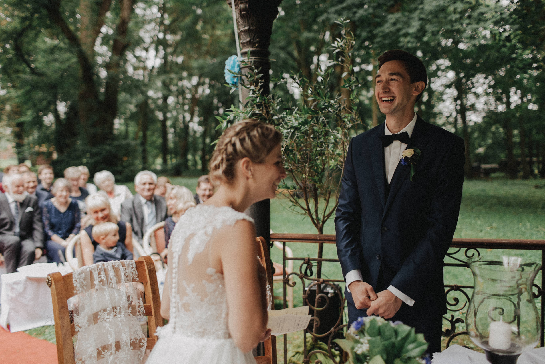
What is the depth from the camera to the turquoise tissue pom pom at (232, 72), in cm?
248.4
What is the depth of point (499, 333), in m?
1.07
